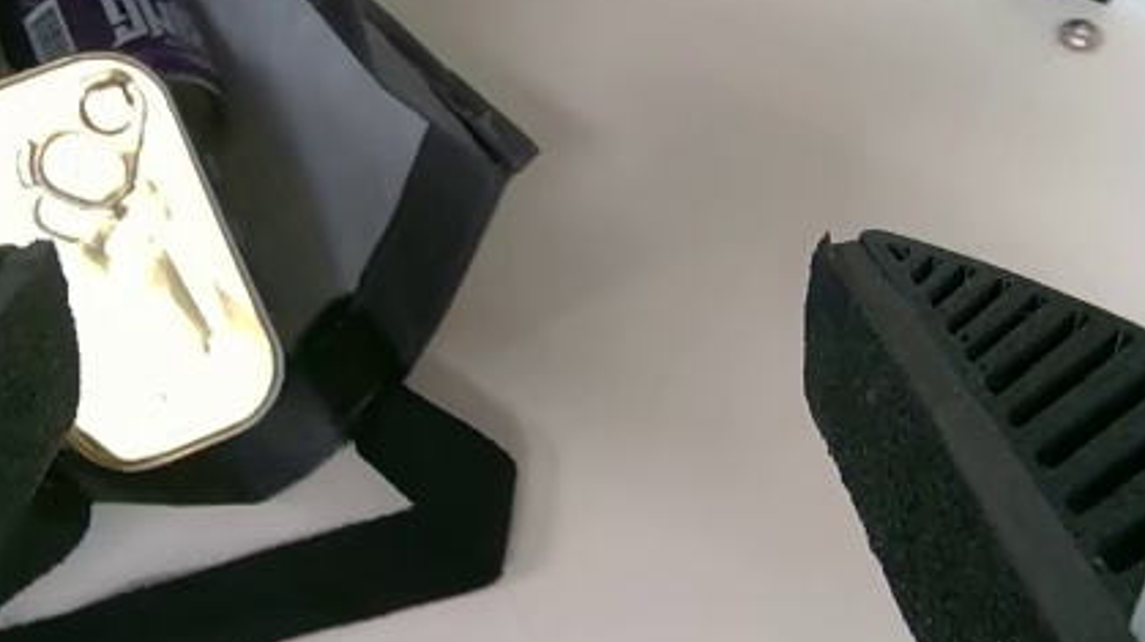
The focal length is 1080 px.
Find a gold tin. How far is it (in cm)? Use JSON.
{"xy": [69, 151], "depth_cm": 25.8}
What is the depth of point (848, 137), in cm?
34.7
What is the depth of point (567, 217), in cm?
33.5
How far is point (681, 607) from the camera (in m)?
0.277
